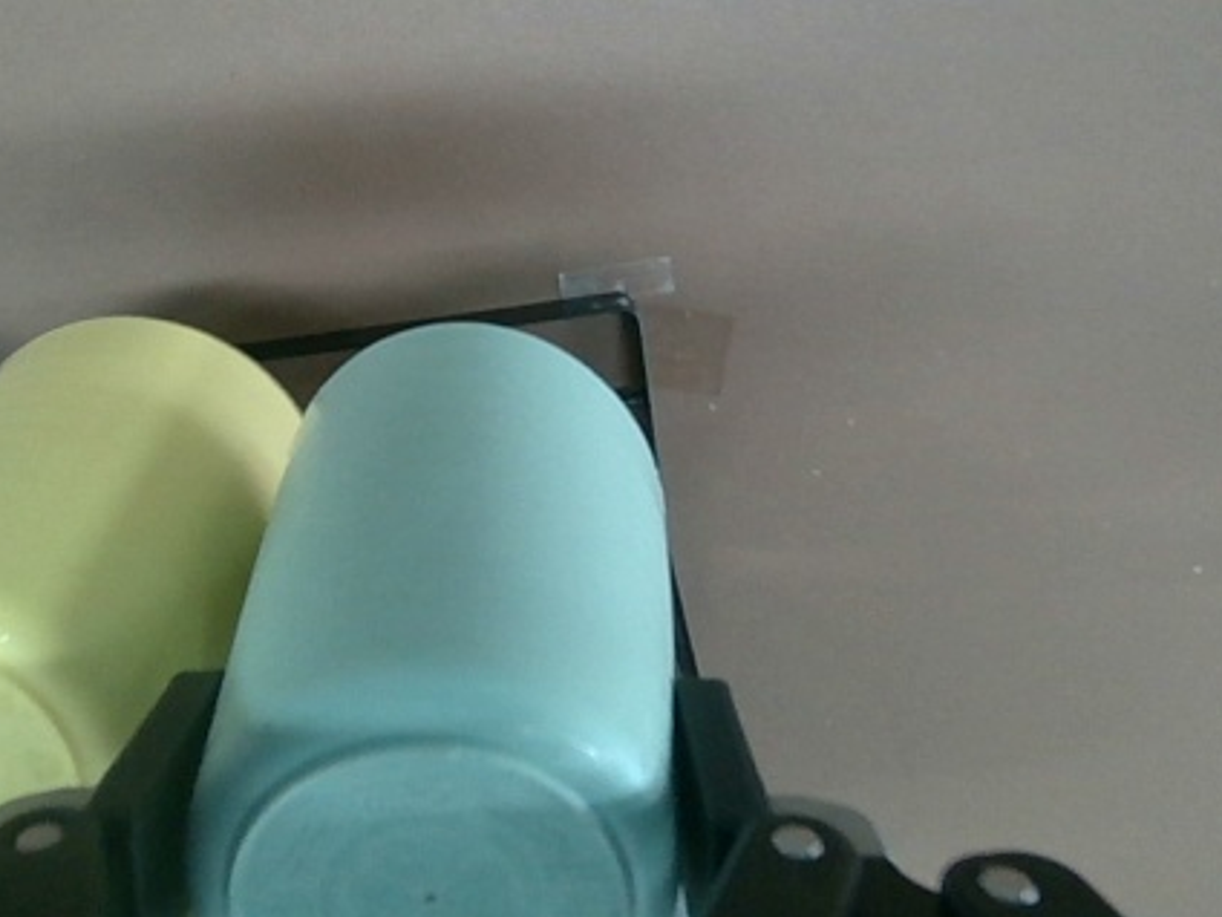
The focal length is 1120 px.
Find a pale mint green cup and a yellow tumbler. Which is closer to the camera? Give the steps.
Pale mint green cup: at (442, 609), depth ≈ 13.1 cm
Yellow tumbler: at (4, 598), depth ≈ 15.9 cm
Compare the depths: 13.1 < 15.9
Closer to the camera: pale mint green cup
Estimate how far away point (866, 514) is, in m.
0.321
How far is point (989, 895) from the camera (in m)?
0.102
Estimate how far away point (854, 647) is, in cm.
33.3
